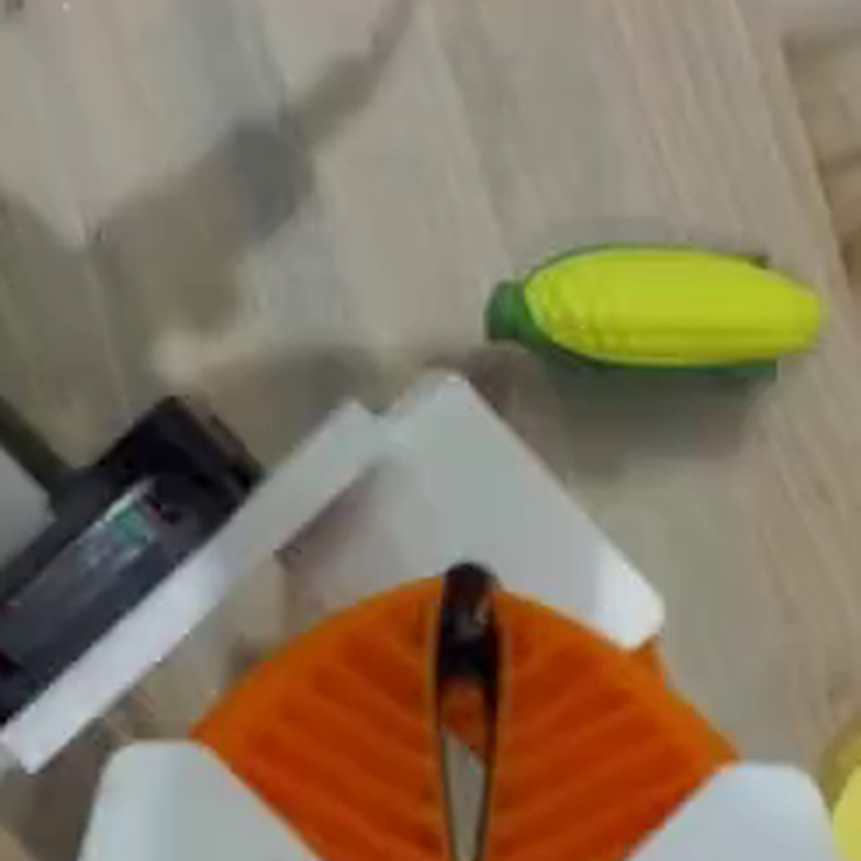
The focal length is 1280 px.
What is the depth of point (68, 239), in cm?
35.9
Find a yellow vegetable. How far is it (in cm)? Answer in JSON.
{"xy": [628, 306], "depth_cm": 33.7}
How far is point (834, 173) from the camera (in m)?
0.366
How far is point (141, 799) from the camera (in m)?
0.148
